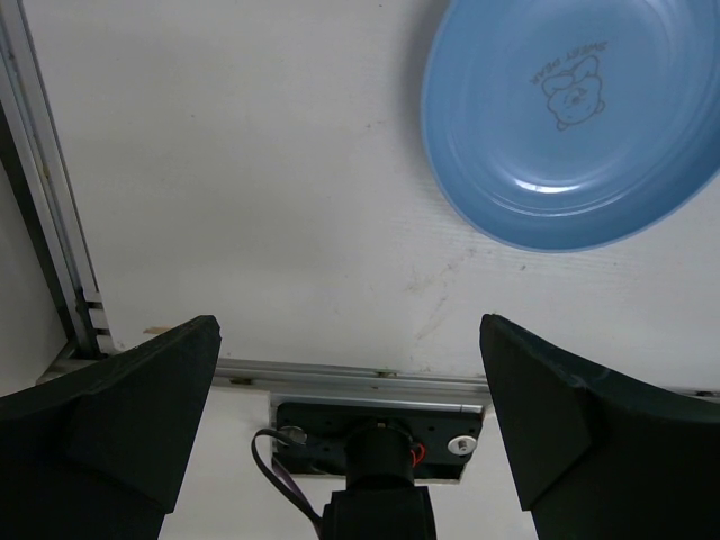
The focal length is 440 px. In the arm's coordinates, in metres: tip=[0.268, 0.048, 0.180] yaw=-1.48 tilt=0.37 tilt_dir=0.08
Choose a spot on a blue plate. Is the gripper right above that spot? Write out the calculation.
Blue plate: pixel (570, 111)
Where the gripper would land: (353, 175)
Offset right in the picture ≈ 0.136 m
Offset up in the picture ≈ 0.040 m
Picture right, in the arm's axes = (cos(yaw), sin(yaw)) = (cos(-1.48), sin(-1.48)) = (0.091, -0.996)
Picture up, in the arm's axes = (-sin(yaw), cos(yaw)) = (0.996, 0.091)
Move = offset right × picture right + offset up × picture up = 0.136 × (0.091, -0.996) + 0.040 × (0.996, 0.091) = (0.052, -0.132) m
Target = tip + move = (0.268, 0.048) + (0.052, -0.132) = (0.320, -0.084) m
Distance to move = √(0.052² + (-0.132)²) = 0.142 m
Lined up (within 0.02 m)? 0.142 ≥ 0.02, so no
